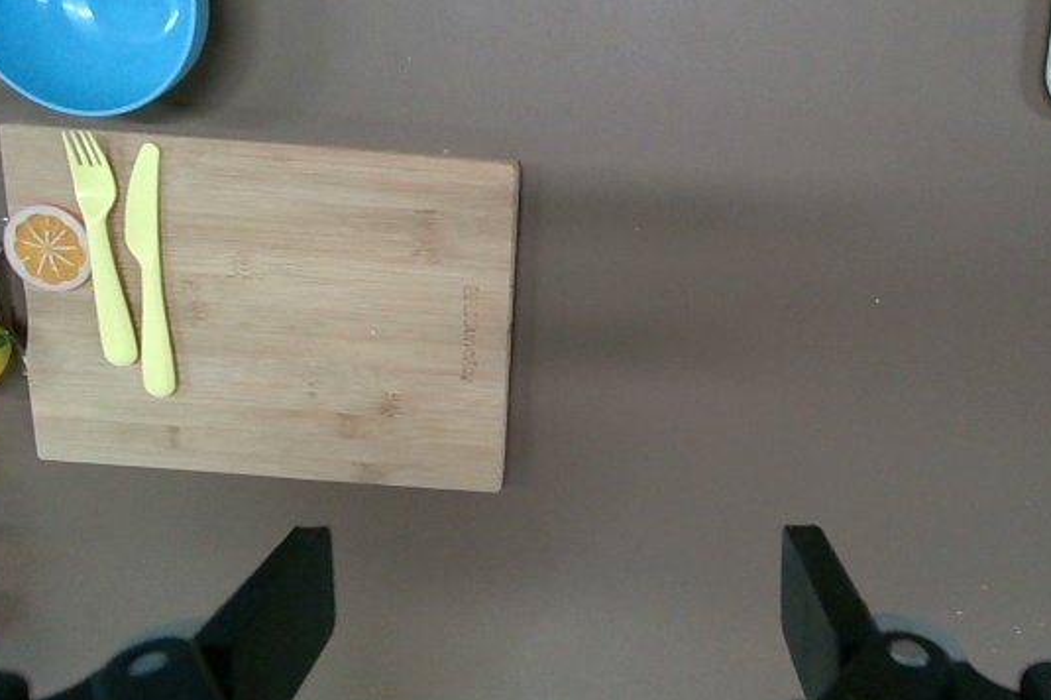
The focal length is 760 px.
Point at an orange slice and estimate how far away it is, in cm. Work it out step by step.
Pixel: (44, 236)
Edge pixels: (47, 205), (47, 290)
Apparent size = 290 - 205 = 85 px
Physical size ≈ 5.7 cm
Distance from the camera = focal length × physical size / apparent size = 760 × 5.7 / 85 = 51.0 cm
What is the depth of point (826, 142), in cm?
50.1
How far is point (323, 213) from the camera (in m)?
0.49
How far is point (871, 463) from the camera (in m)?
0.56
